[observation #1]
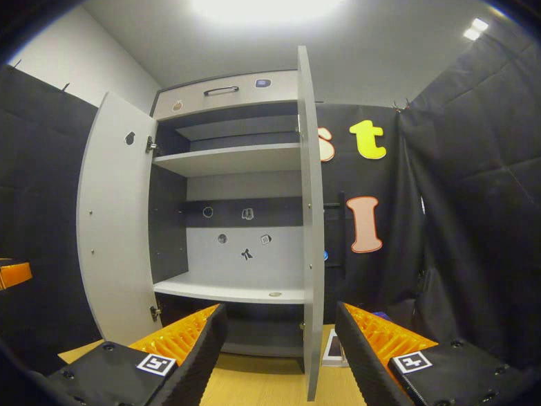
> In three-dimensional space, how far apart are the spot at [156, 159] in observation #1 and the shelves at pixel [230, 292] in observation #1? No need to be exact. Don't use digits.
Fifty-one centimetres.
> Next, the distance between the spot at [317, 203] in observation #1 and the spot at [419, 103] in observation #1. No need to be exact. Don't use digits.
One hundred ten centimetres.
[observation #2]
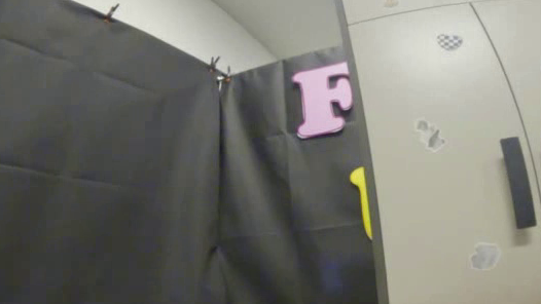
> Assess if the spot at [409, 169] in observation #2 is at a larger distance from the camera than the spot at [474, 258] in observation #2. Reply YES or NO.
YES.
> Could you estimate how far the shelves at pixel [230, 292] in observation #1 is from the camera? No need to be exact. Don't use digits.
Fifty-seven centimetres.
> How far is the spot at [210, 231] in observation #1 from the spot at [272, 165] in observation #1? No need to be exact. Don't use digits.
Thirty-seven centimetres.
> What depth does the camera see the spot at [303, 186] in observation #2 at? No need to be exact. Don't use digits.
One hundred twenty-five centimetres.
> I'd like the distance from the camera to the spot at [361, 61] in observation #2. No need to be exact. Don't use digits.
Sixty-two centimetres.
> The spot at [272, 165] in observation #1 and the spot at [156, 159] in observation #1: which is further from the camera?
The spot at [272, 165] in observation #1.
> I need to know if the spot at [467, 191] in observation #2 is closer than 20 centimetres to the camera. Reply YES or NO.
NO.
